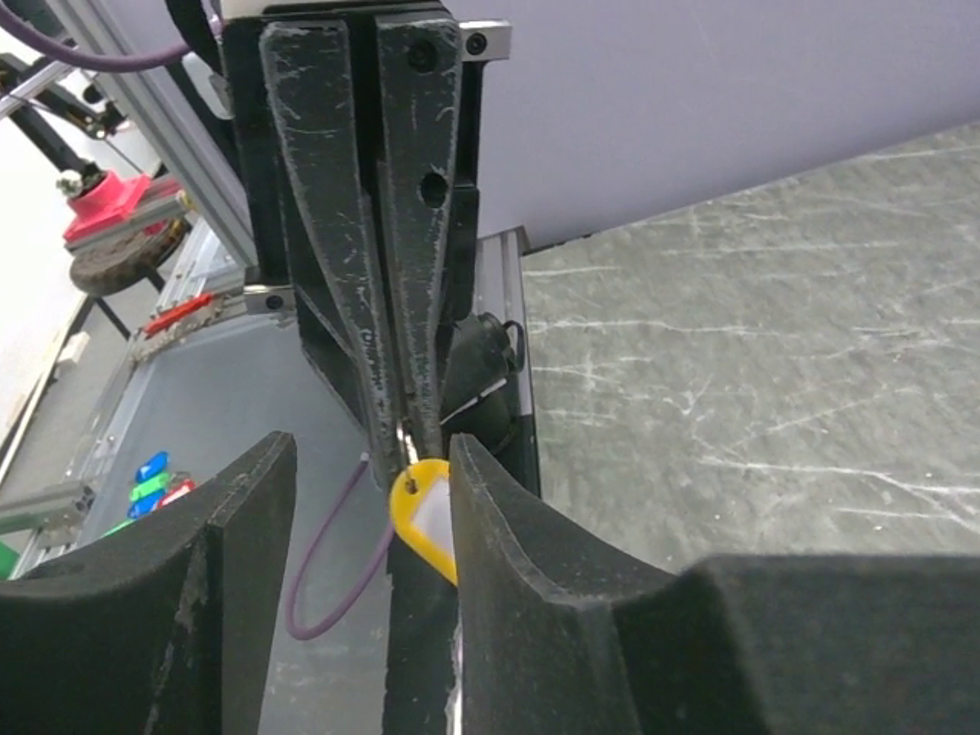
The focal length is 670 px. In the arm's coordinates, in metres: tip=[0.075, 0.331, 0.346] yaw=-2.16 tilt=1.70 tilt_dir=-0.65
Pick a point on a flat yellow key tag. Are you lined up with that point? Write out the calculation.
Flat yellow key tag: at (426, 521)
Where the gripper would land if it went straight down: (398, 490)
Error right in the picture ~ 0.004 m
Error up in the picture ~ -0.007 m
Picture right, in the arm's axes = (cos(yaw), sin(yaw)) = (cos(-2.16), sin(-2.16)) = (-0.556, -0.831)
Picture up, in the arm's axes = (-sin(yaw), cos(yaw)) = (0.831, -0.556)
Move = error right * picture right + error up * picture up = 0.004 * (-0.556, -0.831) + (-0.007) * (0.831, -0.556) = (-0.008, 0.001) m
Goal = tip + move = (0.075, 0.331) + (-0.008, 0.001) = (0.067, 0.332) m
Distance to move = sqrt((-0.008)**2 + 0.001**2) = 0.008 m
Lined up (within 0.02 m)? 0.008 < 0.02, so yes
